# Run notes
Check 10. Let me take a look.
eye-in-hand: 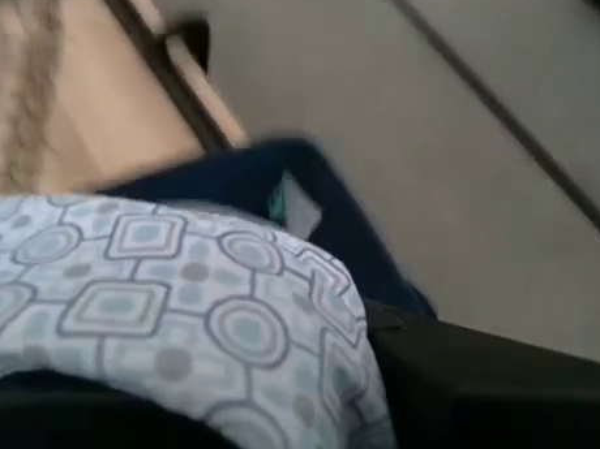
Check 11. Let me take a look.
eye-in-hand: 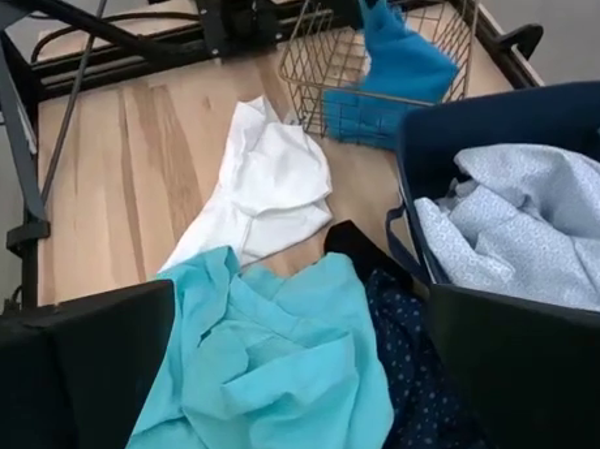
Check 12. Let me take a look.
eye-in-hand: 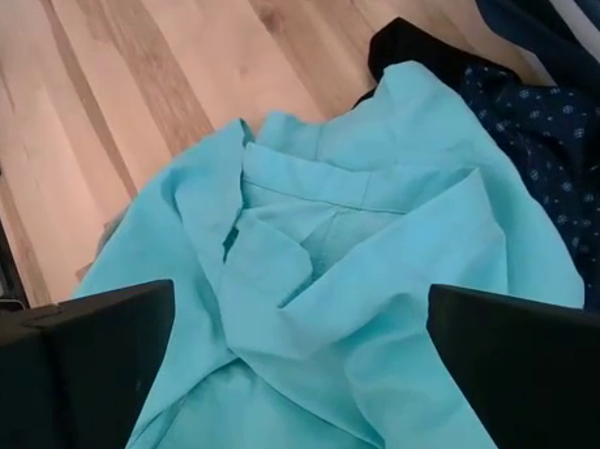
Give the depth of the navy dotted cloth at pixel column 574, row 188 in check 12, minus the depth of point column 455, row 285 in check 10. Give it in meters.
-1.16 meters
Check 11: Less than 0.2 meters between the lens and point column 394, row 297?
no
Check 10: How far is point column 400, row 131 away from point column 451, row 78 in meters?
0.38 meters
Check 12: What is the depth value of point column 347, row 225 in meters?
0.24 meters
